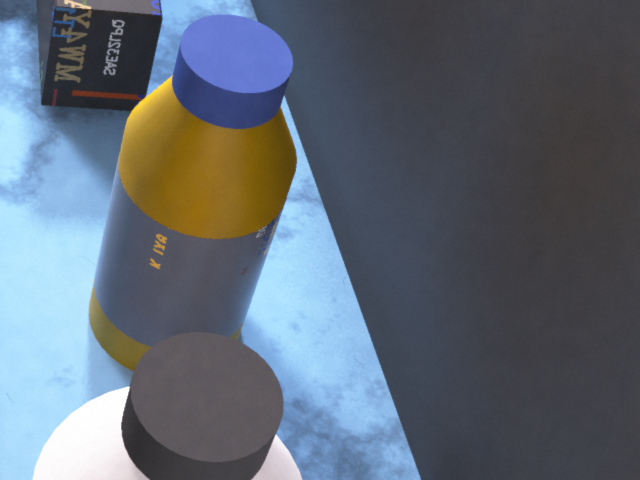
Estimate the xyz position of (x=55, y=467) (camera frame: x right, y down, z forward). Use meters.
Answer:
(-0.055, 0.047, 0.286)

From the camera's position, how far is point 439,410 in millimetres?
412

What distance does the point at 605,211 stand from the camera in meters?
0.323

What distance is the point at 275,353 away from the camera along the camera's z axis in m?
0.444

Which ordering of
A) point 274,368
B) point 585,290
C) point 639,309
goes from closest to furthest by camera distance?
1. point 639,309
2. point 585,290
3. point 274,368

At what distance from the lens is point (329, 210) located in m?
0.488

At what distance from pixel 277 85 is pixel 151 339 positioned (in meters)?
0.098

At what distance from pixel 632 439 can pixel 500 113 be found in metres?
0.097

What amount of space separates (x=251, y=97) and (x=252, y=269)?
0.066 meters

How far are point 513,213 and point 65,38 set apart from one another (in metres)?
0.182

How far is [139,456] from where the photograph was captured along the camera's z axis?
264 mm

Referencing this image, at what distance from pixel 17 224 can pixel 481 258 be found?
0.527 ft

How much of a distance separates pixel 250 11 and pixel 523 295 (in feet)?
0.767

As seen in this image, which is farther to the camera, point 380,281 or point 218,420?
point 380,281

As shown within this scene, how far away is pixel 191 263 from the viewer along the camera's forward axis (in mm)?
385

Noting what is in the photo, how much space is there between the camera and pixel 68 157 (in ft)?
1.566

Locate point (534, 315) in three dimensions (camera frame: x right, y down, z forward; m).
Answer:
(0.055, 0.019, 0.356)

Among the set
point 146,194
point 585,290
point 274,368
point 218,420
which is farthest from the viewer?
point 274,368

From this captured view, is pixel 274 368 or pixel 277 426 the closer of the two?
pixel 277 426

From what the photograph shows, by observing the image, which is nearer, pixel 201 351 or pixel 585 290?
pixel 201 351

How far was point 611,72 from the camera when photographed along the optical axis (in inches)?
12.51

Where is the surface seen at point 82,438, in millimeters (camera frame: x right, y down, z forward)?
(-49, 41, 285)

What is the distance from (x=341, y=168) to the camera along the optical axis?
0.475 metres
